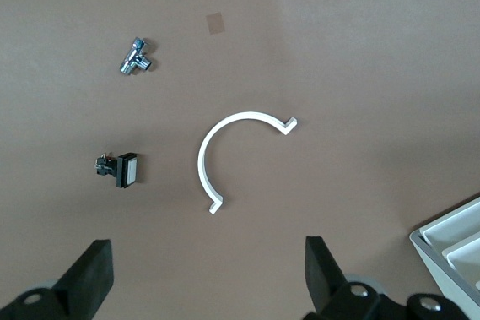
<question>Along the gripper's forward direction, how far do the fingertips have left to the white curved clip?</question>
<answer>33.2 cm</answer>
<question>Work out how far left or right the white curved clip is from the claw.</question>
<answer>8.9 cm right</answer>
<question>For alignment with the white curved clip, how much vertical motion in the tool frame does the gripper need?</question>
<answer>2.3 cm up</answer>
